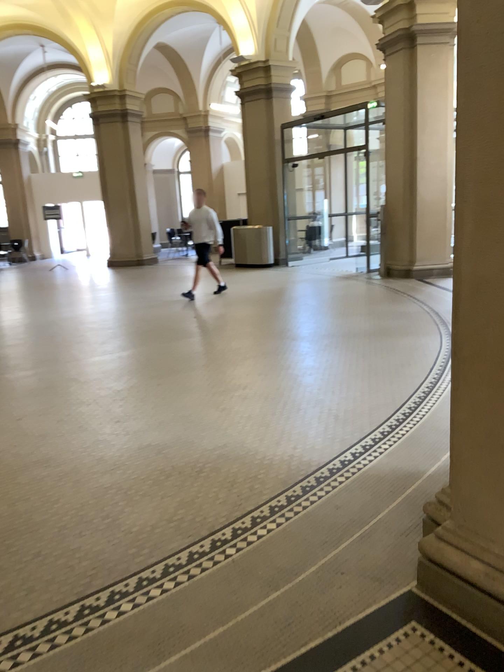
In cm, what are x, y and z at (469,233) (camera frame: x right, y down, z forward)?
(69, -32, 178)

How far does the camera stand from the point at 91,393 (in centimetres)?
468

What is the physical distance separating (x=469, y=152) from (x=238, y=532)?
6.02ft

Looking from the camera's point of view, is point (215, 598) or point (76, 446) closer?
point (215, 598)

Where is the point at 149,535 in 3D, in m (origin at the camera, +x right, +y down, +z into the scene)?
(-0.47, 0.92, 2.58)

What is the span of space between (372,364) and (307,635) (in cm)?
317

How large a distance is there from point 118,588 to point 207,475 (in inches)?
38.8

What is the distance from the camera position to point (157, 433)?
3801mm

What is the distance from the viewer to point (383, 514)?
2650 mm

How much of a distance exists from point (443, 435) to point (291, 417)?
102cm

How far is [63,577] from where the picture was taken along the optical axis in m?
2.32

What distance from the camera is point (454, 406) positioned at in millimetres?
1939

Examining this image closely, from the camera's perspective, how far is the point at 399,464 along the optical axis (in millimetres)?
3127

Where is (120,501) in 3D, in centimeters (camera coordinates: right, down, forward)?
(-68, 86, 291)

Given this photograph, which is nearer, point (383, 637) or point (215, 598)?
point (383, 637)

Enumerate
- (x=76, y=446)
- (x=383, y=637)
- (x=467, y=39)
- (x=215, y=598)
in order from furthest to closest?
(x=76, y=446) > (x=215, y=598) > (x=383, y=637) > (x=467, y=39)

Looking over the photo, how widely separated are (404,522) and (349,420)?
1.26m

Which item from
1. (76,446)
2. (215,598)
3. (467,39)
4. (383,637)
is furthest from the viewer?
(76,446)

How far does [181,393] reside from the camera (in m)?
4.56

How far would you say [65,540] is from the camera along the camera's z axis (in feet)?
8.46

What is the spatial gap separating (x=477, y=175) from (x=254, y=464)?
6.83 feet

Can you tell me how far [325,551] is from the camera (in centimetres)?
239

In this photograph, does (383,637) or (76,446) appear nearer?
(383,637)
